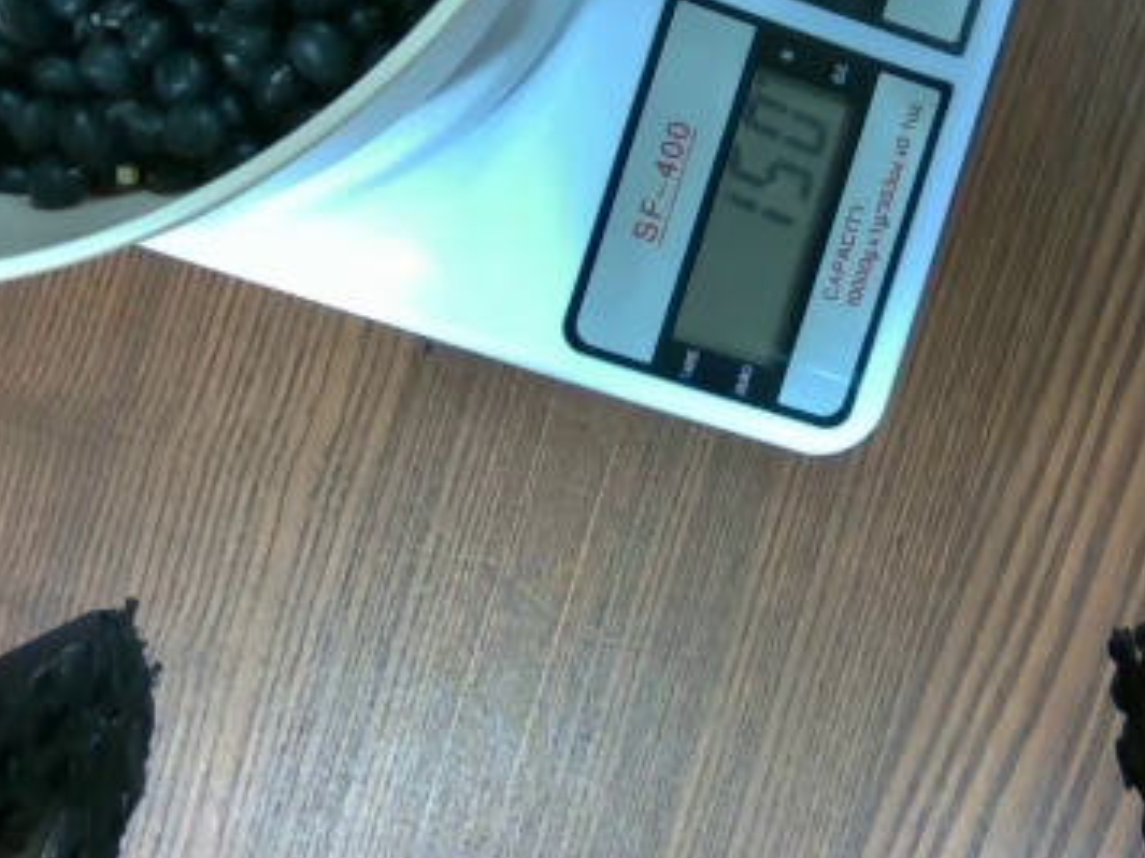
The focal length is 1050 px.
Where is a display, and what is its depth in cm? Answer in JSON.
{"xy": [775, 191], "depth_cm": 19.1}
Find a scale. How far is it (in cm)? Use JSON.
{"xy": [640, 220], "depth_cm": 18.8}
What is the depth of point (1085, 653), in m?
0.209
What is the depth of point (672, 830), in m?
0.211
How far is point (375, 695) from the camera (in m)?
0.211
